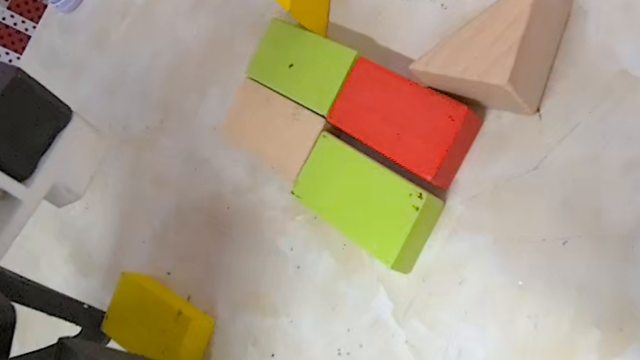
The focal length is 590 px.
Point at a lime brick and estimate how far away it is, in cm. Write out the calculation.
Location: (353, 191)
Edge pixels: (346, 236), (386, 168)
Apparent size = √((386 - 346)² + (236 - 168)²) = 79 px
Physical size ≈ 2.9 cm
Distance = focal length · physical size / apparent size = 590 · 2.9 / 79 = 21.7 cm
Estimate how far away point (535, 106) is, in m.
0.213
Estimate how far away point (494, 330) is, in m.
0.204
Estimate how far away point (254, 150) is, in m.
0.272
